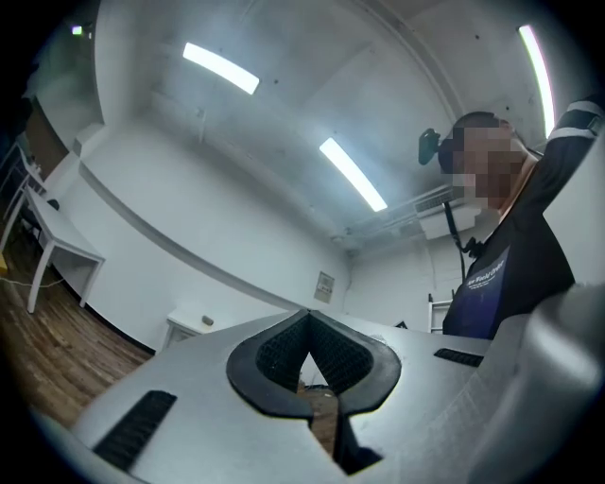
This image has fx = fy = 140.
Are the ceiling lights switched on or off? The ceiling lights are switched on.
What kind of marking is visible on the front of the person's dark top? Light-coloured printed lettering
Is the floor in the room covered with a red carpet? No, it is not.
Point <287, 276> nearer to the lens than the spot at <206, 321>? no
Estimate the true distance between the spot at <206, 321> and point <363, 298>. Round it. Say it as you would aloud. two hundred ninety-nine centimetres
